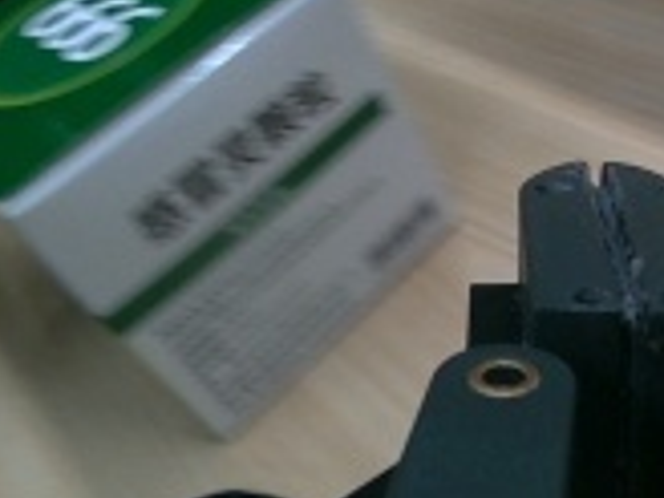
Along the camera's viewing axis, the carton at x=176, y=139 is 17 centimeters out.
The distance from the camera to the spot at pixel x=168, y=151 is 17 centimeters.
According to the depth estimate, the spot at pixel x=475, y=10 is 29 centimeters from the camera.
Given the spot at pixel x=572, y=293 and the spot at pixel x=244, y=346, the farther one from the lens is the spot at pixel x=244, y=346.
